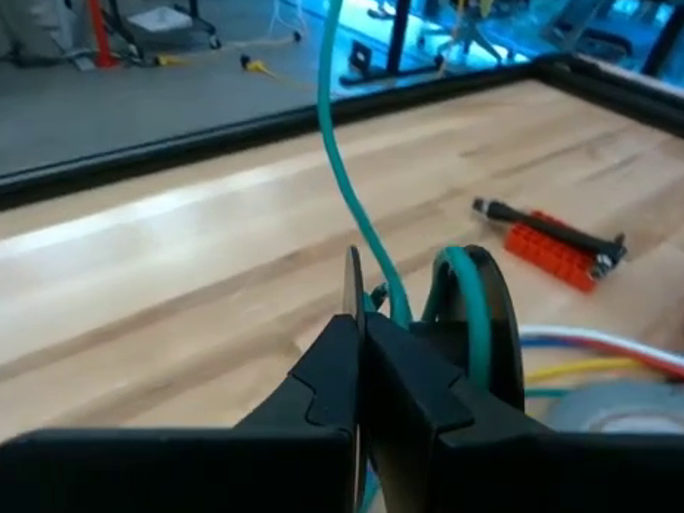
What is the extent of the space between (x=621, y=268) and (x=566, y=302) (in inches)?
2.72

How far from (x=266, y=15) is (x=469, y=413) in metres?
4.452

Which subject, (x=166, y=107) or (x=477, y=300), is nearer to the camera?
(x=477, y=300)

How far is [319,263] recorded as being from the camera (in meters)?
0.320

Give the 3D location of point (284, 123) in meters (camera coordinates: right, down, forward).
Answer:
(-0.054, -0.124, 0.443)

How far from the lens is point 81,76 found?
8.612ft

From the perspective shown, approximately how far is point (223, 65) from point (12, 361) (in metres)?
3.093

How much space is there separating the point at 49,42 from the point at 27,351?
3449mm

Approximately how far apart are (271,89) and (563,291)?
8.863 feet

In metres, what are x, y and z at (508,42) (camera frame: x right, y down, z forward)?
(1.135, -1.467, 3.351)

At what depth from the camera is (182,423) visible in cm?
21.8

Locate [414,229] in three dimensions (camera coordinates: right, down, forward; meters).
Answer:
(0.053, -0.020, 0.363)

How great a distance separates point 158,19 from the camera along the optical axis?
307.8 cm

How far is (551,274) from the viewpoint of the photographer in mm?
341

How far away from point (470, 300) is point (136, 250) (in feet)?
0.823

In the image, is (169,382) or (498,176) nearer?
(169,382)

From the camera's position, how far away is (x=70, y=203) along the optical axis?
335 millimetres

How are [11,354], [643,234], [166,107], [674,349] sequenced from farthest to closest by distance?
[166,107]
[643,234]
[674,349]
[11,354]

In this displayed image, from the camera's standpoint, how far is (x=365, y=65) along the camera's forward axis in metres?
3.178

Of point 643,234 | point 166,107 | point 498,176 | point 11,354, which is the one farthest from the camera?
point 166,107

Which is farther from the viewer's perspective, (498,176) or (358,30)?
(358,30)

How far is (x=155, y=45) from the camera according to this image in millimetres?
3021

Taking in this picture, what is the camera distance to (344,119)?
0.489 m
